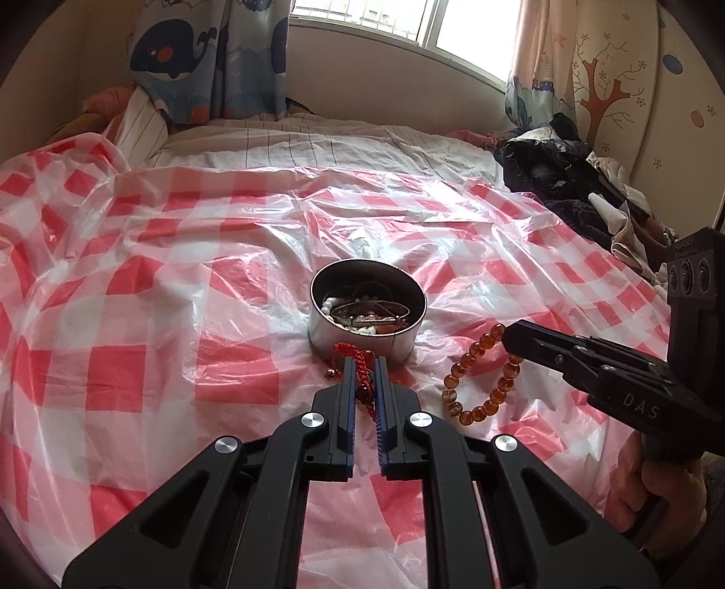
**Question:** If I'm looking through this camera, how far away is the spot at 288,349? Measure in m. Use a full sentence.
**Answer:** The depth of the spot at 288,349 is 0.213 m.

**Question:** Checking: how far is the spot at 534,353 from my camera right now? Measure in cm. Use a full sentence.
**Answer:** The distance from the camera to the spot at 534,353 is 13.6 cm.

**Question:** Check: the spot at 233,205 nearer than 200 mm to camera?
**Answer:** no

